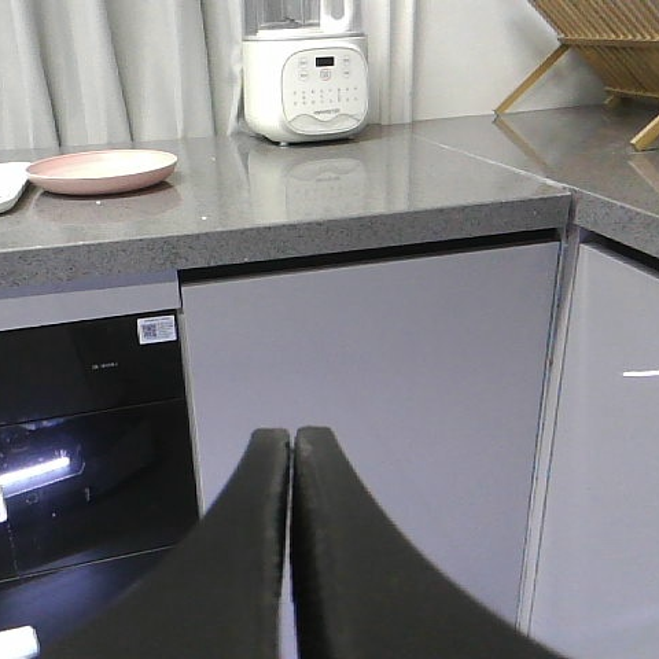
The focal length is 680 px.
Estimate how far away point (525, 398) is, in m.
0.909
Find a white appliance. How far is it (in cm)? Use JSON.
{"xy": [304, 47], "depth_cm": 107.8}
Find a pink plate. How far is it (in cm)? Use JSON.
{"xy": [109, 177], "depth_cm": 82.6}
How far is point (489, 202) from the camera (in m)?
0.763
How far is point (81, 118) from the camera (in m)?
1.251
